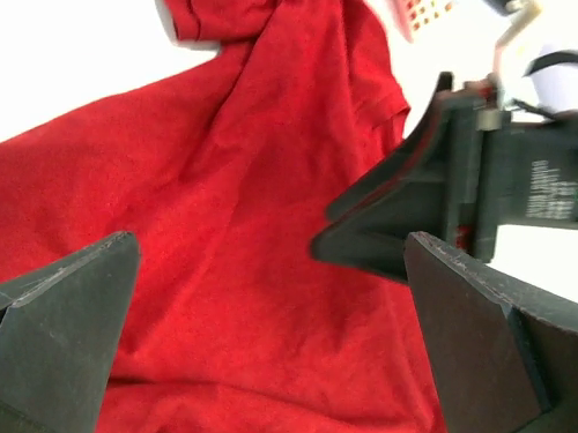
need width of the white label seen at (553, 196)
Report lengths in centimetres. I'd put it at 2 cm.
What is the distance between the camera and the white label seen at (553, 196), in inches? It's roughly 9 in from the lens.
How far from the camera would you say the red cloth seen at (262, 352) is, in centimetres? Around 31 cm.
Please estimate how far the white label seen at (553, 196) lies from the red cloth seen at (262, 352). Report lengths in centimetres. Roughly 20 cm.
